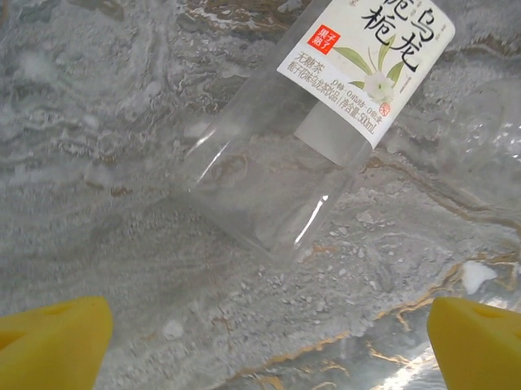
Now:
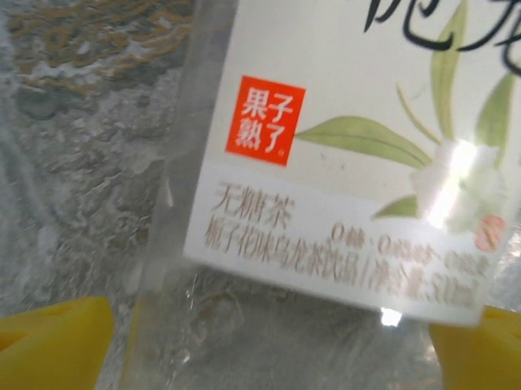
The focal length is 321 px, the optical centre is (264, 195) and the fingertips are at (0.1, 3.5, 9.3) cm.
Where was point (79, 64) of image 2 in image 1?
[219, 17]
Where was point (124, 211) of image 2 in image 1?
[206, 92]
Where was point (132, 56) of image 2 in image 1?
[248, 26]
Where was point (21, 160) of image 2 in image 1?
[162, 44]
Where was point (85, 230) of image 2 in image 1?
[178, 92]
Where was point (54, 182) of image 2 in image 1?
[174, 62]
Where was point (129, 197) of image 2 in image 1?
[213, 86]
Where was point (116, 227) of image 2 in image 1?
[197, 98]
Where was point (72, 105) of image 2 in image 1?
[206, 32]
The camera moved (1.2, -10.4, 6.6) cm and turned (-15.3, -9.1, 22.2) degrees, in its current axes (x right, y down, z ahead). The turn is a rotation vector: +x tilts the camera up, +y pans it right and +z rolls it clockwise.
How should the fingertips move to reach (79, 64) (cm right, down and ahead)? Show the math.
In image 1: (219, 17)
Lens distortion: small
Corrected for the turn = (219, 17) rotated by (15.3, 9.1, -22.2) degrees = (172, -79)
Disparity in y = -79 - 64 = -143 px
Pixels from centre = -79 - 195 = -274 px
Depth = (focal length * move down - pixels from centre * move ahead) / disparity = (321 * (-10.4) - (-274) * 6.6) / (-143) = (-3338.4 - (-1808.4)) / (-143) = -1530 / (-143) = 10.7 cm
Right of the camera = (x - centre x) * depth / focal length = (79 - 264) * 10.7 / 321 = -6.2 cm
Down from the camera = (y - centre y) * depth / focal length = (64 - 195) * 10.7 / 321 = -4.4 cm
From the fingertips = (right, down, depth) - fingertips = (-6.2, -4.4, 10.7) - (0.1, 3.5, 9.3) = (-6.3, -7.9, 1.4) cm
Would closing now pinch that exact spot? no
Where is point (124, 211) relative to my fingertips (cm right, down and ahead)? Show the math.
In image 1: (206, 92)
Lens distortion: small
Corrected for the turn = (206, 92) rotated by (15.3, 9.1, -22.2) degrees = (198, 17)
Disparity in y = 17 - 211 = -194 px
Pixels from centre = 17 - 195 = -178 px
Depth = (focal length * move down - pixels from centre * move ahead) / disparity = (321 * (-10.4) - (-178) * 6.6) / (-194) = (-3338.4 - (-1174.8)) / (-194) = -2163.6 / (-194) = 11.2 cm
Right of the camera = (x - centre x) * depth / focal length = (124 - 264) * 11.2 / 321 = -4.9 cm
Down from the camera = (y - centre y) * depth / focal length = (211 - 195) * 11.2 / 321 = 0.6 cm
From the fingertips = (right, down, depth) - fingertips = (-4.9, 0.6, 11.2) - (0.1, 3.5, 9.3) = (-5.0, -2.9, 1.9) cm
Would closing now pinch that exact spot? no
